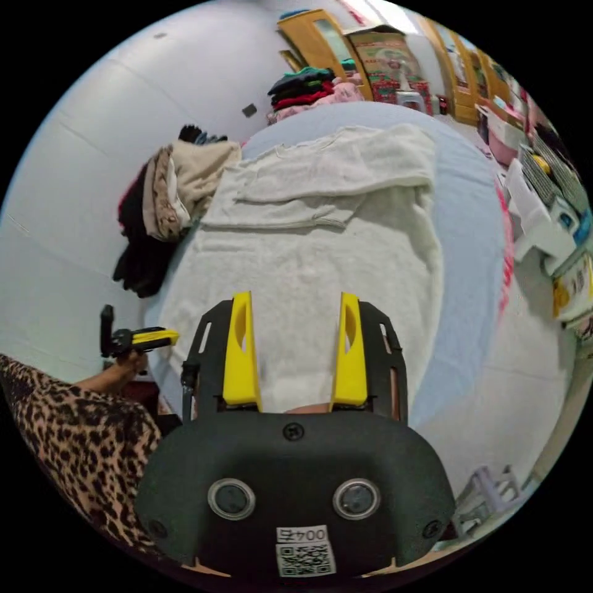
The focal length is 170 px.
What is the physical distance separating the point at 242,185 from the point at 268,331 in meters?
0.527

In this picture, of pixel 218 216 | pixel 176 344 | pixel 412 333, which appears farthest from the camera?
pixel 218 216

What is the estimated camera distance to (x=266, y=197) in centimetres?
41.9

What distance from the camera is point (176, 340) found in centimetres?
42.9

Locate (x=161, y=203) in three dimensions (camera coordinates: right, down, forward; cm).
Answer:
(-49.4, -35.2, 45.3)

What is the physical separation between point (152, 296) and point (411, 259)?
103.0 cm

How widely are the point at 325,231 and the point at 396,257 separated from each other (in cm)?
13.7

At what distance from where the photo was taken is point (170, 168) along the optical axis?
1.524 feet

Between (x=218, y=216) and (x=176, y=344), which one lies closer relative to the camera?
(x=176, y=344)

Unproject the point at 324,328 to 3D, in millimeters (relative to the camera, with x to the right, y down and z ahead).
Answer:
(43, 44, 255)

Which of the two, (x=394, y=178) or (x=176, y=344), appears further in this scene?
(x=176, y=344)

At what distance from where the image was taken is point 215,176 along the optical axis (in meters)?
0.615

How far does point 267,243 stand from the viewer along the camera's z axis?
36.8 centimetres

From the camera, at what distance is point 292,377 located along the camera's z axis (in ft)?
0.836

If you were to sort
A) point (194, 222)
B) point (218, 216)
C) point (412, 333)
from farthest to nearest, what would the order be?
point (194, 222), point (218, 216), point (412, 333)

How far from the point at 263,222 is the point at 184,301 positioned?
1.143 ft

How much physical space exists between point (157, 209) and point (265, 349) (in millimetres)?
641

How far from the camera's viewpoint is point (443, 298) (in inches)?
7.17

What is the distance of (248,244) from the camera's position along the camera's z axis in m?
0.398

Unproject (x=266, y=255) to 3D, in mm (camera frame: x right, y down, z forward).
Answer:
(-64, -95, 357)

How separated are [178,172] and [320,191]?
650mm

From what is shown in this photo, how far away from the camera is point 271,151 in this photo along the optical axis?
1.726ft
